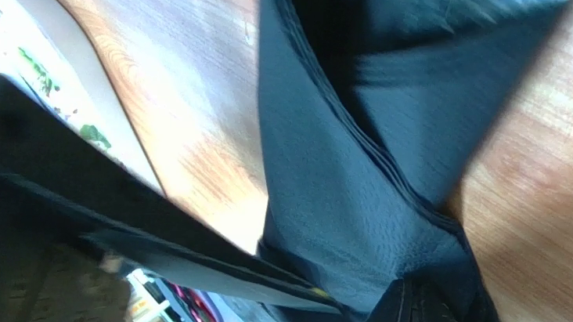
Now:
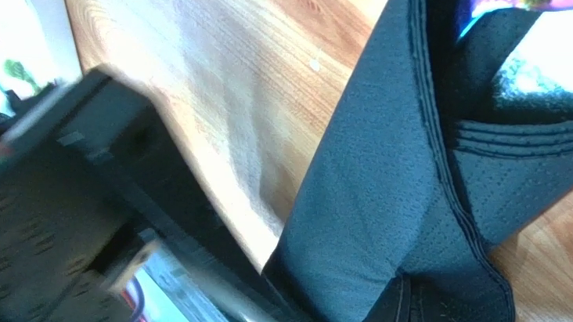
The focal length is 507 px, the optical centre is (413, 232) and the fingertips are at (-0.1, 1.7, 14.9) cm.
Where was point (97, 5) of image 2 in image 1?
[119, 52]
